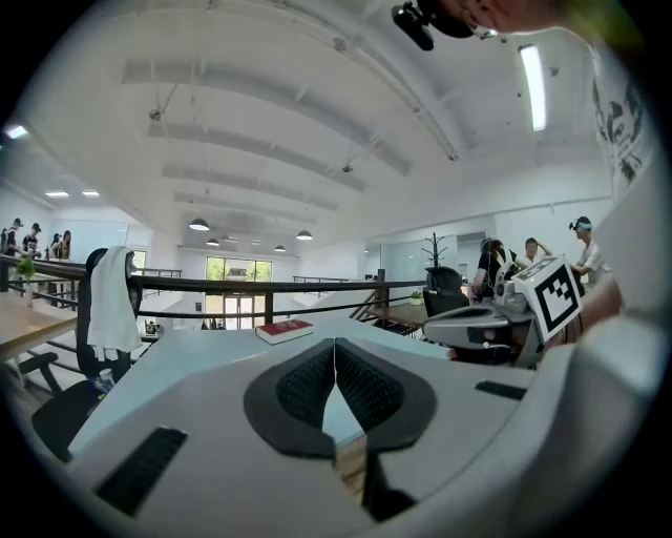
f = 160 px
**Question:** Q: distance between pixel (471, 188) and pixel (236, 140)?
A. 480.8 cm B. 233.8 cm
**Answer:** A

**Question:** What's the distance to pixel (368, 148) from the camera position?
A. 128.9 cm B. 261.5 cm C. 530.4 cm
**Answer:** B

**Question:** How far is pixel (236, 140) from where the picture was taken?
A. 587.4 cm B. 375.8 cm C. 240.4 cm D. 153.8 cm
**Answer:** C

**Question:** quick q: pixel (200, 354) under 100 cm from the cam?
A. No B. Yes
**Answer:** B

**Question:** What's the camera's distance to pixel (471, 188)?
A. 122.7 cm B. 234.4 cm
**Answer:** B

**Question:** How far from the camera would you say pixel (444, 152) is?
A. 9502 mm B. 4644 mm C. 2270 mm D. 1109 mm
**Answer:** C

